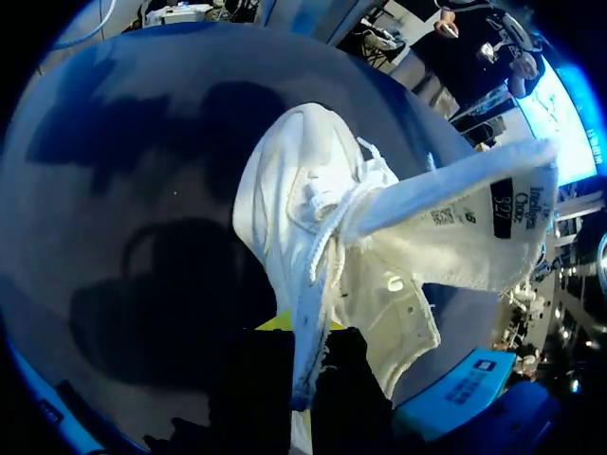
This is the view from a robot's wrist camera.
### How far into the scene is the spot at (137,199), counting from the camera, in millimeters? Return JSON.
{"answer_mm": 132}

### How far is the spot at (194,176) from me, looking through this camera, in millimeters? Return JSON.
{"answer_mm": 155}

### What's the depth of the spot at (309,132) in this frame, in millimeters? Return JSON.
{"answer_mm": 122}

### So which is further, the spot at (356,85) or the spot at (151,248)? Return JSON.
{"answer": "spot at (356,85)"}

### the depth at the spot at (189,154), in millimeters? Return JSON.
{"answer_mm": 154}

